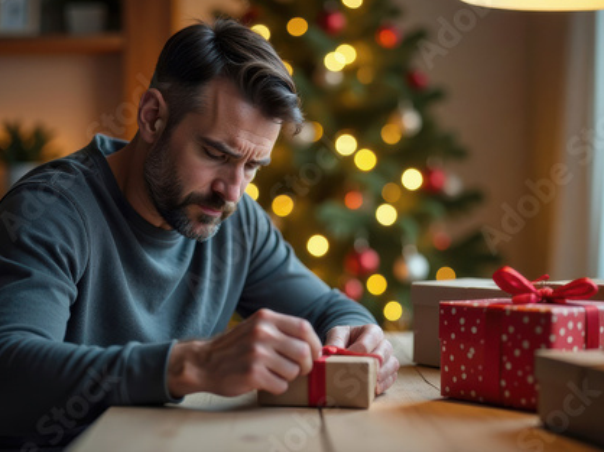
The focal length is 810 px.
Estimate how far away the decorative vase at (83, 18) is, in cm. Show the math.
Opposite edges: (65, 18), (106, 18)
True size ≈ 21.1 cm
Size in the image = 106 - 65 = 41 px
Depth = focal length * true size / size in the image = 810 * 21.1 / 41 = 416.9 cm
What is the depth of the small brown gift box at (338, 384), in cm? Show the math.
Opposite edges: (257, 392), (375, 395)
True size ≈ 15.8 cm
Size in the image = sqrt((375 - 257)^2 + (395 - 392)^2) = 118 px
Depth = focal length * true size / size in the image = 810 * 15.8 / 118 = 108.5 cm
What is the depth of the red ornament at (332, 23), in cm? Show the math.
Opposite edges: (319, 21), (346, 21)
True size ≈ 10.7 cm
Size in the image = 346 - 319 = 27 px
Depth = focal length * true size / size in the image = 810 * 10.7 / 27 = 321.0 cm
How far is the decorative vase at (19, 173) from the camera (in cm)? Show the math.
Opposite edges: (8, 187), (37, 163)
True size ≈ 18.7 cm
Size in the image = sqrt((37 - 8)^2 + (187 - 163)^2) = 38 px
Depth = focal length * true size / size in the image = 810 * 18.7 / 38 = 398.6 cm
